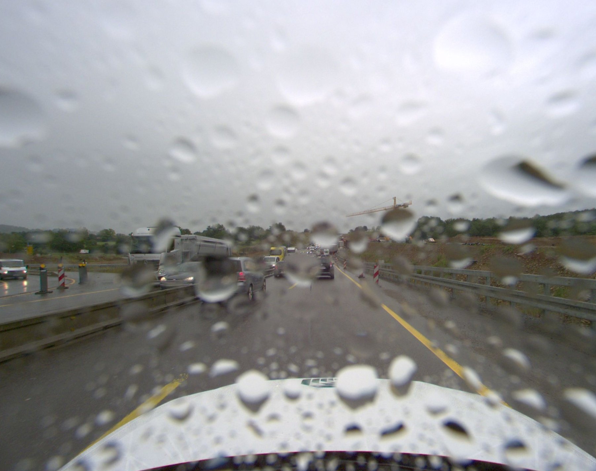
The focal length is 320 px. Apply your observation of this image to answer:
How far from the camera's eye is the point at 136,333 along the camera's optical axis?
691 centimetres

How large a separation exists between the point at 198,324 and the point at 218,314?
2.20ft

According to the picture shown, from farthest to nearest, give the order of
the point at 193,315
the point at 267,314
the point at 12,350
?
the point at 193,315, the point at 267,314, the point at 12,350

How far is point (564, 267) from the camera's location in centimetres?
1523

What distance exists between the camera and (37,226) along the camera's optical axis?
63.4ft

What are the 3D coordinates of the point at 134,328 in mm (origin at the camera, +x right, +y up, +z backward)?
(-3676, -2087, -7428)

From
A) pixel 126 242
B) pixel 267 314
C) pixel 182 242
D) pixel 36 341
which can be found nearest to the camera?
pixel 36 341

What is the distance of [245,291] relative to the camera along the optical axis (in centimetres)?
1077

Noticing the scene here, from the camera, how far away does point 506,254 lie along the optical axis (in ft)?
70.8

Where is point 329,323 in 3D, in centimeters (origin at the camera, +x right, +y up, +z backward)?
(76, -204, -732)

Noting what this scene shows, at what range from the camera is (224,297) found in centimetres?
1050

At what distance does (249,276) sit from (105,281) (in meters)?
14.0

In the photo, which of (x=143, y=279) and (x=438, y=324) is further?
(x=143, y=279)

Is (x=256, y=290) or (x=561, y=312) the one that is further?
(x=256, y=290)

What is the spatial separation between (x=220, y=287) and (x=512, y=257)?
62.6 ft

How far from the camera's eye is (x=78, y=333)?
6525 mm

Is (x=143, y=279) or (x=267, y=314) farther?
(x=143, y=279)

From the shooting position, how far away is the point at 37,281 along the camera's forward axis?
19.2m

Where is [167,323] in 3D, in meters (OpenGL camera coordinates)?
(-4.78, -3.24, -12.09)

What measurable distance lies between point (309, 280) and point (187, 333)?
1187 centimetres

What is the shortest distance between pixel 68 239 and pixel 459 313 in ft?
70.8

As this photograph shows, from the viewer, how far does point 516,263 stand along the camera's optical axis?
18.8 m

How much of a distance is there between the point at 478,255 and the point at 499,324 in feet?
68.8
